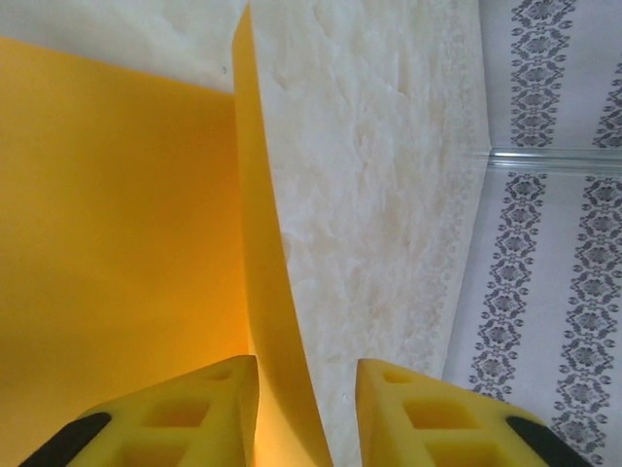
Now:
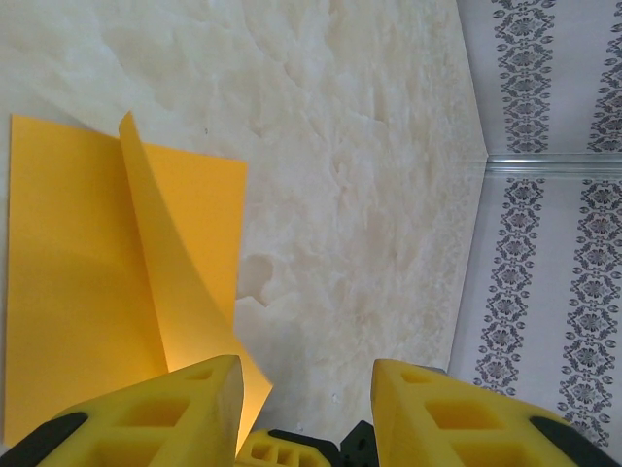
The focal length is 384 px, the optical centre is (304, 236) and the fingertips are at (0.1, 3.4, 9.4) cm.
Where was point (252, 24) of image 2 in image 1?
out of view
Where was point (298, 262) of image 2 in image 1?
[317, 244]
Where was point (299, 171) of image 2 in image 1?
[323, 138]
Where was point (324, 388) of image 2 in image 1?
[335, 388]
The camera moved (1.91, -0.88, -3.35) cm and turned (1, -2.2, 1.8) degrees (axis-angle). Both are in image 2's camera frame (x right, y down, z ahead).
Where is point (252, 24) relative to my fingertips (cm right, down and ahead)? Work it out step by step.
Match in image 1: out of view, so can't triangulate
Depth ~ 18.8 cm
Right of the camera = (x - centre x) * depth / focal length = (252 - 304) * 18.8 / 384 = -2.5 cm
Down from the camera = (y - centre y) * depth / focal length = (24 - 236) * 18.8 / 384 = -10.4 cm
Offset = (right, down, depth) - fingertips = (-2.5, -10.4, 18.8) - (0.1, 3.4, 9.4) = (-2.6, -13.8, 9.4) cm
Between the fingers? no
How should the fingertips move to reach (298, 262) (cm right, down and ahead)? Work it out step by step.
Match in image 1: (317, 244)
Lens distortion: small
Corrected for the turn = (317, 244) rotated by (-1, 2.2, -1.8) degrees = (332, 250)
Disparity in x = 332 - 298 = 34 px
Pixels from centre = 332 - 304 = 28 px
Depth = (focal length * move right - pixels from centre * move ahead) / disparity = (384 * 1.91 - 28 * (-3.35)) / 34 = (733.44 - (-93.8)) / 34 = 827.24 / 34 = 24.3 cm
Right of the camera = (x - centre x) * depth / focal length = (298 - 304) * 24.3 / 384 = -0.4 cm
Down from the camera = (y - centre y) * depth / focal length = (262 - 236) * 24.3 / 384 = 1.6 cm
Offset = (right, down, depth) - fingertips = (-0.4, 1.6, 24.3) - (0.1, 3.4, 9.4) = (-0.5, -1.8, 14.9) cm
Between the fingers? no
